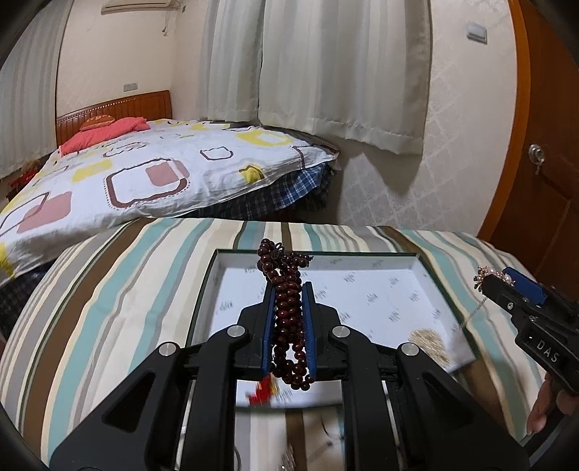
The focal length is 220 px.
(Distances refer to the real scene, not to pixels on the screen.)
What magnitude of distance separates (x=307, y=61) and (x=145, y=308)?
998 millimetres

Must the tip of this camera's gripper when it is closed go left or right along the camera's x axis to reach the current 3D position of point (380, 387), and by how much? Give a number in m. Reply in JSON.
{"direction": "right", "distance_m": 0.025}

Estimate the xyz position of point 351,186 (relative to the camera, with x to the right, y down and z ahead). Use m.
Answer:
(0.287, -0.223, 1.002)

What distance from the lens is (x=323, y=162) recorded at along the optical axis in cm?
89.3

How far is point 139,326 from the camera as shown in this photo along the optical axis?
213 millimetres

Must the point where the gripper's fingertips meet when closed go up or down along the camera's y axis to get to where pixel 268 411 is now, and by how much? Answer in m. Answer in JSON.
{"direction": "down", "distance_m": 0.132}

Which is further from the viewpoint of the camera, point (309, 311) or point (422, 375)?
point (309, 311)

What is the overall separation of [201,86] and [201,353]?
1.787 m

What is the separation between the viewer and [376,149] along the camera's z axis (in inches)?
33.12

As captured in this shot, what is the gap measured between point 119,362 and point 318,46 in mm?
1076

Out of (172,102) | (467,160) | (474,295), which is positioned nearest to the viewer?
(474,295)

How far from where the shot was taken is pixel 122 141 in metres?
1.035

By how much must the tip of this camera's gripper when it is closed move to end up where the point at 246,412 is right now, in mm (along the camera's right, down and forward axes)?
(-41, 133, 26)

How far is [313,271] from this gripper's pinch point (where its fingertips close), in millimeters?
206

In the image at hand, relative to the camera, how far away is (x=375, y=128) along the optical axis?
2.454 ft

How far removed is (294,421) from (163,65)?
2975 mm

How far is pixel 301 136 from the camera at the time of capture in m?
1.029

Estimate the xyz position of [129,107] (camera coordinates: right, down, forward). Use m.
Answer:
(-1.691, -1.329, 1.616)

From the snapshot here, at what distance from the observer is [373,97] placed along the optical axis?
68.7 centimetres

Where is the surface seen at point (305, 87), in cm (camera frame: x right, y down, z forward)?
(6.9, -62.9, 80.9)

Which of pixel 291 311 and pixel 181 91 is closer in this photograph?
pixel 291 311

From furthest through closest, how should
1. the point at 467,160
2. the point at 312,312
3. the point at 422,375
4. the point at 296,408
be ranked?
the point at 467,160
the point at 296,408
the point at 312,312
the point at 422,375

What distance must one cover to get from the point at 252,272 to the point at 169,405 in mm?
280

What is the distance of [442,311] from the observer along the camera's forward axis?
254 mm

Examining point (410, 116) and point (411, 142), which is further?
point (411, 142)

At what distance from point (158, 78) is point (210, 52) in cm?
125.0

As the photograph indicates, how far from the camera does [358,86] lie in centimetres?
72.5
